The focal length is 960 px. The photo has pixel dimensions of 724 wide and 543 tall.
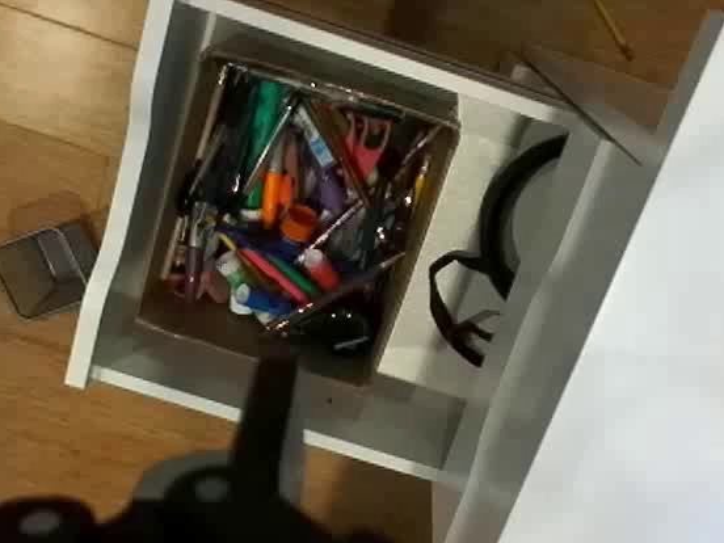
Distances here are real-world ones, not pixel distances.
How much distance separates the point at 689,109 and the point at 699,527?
210 millimetres

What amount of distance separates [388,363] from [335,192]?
18.9 cm

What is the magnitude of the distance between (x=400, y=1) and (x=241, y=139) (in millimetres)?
426

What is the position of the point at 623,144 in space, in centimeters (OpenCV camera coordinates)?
(14.0, -6.8, 51.3)

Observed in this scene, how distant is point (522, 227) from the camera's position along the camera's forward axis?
32.86 inches

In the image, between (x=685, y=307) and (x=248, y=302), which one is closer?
(x=685, y=307)

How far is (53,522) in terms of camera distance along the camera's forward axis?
0.107 meters

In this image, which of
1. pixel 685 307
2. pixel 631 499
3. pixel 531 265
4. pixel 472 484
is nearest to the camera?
pixel 685 307

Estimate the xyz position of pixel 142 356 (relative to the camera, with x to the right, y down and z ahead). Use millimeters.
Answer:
(-185, 72, 813)

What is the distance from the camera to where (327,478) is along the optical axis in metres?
1.336

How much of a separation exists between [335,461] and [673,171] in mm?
966

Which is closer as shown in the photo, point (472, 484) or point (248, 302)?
point (472, 484)

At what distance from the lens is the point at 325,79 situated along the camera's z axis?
0.750 meters

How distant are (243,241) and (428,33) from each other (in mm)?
456

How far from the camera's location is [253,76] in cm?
76.7

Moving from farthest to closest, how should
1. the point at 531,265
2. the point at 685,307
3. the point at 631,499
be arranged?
the point at 531,265 → the point at 631,499 → the point at 685,307

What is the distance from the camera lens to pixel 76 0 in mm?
1153

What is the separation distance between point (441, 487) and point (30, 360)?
0.751m

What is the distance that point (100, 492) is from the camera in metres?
1.366

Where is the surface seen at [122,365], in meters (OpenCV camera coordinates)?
(-0.198, 0.078, 0.797)

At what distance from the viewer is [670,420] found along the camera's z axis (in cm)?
46.2

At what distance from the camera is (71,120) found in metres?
1.198

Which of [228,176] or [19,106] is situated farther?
[19,106]
